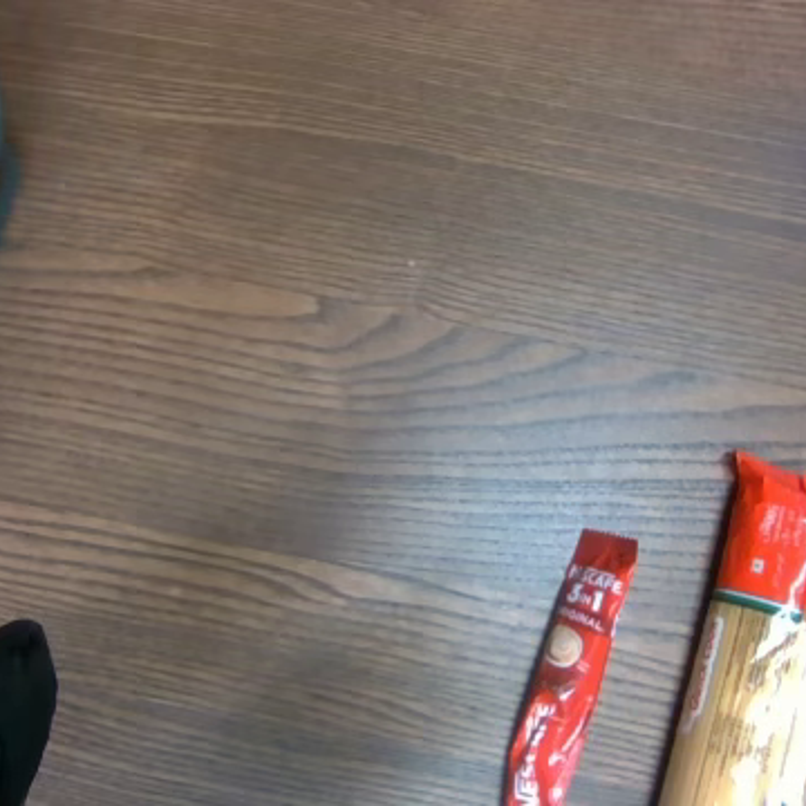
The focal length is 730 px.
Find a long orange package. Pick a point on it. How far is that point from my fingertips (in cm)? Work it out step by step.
Where the fingertips would meet: pixel (420, 662), depth ≈ 9.5 cm
Long orange package: pixel (545, 753), depth ≈ 30.5 cm
Ahead = object depth - fingertip depth = 30.5 - 9.5 = 21.0 cm
Right of the fingertips ≈ 5.0 cm
Down from the fingertips ≈ 11.3 cm
Total distance = √(ahead² + right² + down²) = √(21.0² + 5.0² + 11.3²) = 24.4 cm
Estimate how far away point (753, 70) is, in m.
0.396
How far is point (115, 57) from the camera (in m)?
0.377
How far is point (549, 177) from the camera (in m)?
0.375
